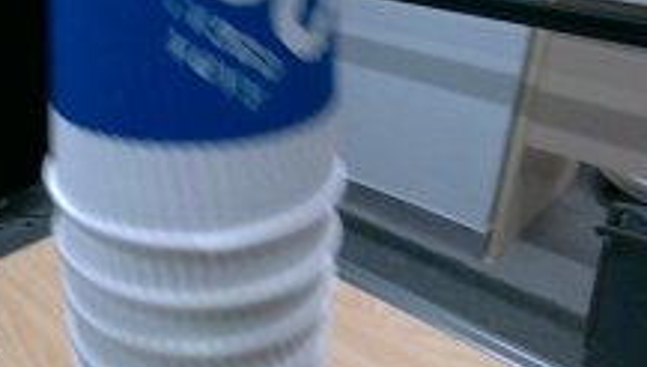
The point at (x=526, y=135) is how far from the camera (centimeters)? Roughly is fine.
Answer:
About 158 cm.
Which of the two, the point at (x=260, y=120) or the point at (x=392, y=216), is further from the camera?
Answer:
The point at (x=392, y=216) is deeper.
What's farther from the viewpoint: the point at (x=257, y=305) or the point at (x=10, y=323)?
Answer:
The point at (x=10, y=323) is deeper.
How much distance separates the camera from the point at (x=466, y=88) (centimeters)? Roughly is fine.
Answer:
Looks like 158 cm.
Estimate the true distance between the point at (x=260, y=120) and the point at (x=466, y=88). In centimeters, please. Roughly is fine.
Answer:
149 cm or so.
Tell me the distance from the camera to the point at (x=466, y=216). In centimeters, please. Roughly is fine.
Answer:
172 cm, roughly.
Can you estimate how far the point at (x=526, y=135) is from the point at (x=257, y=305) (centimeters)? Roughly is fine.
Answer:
Approximately 150 cm.
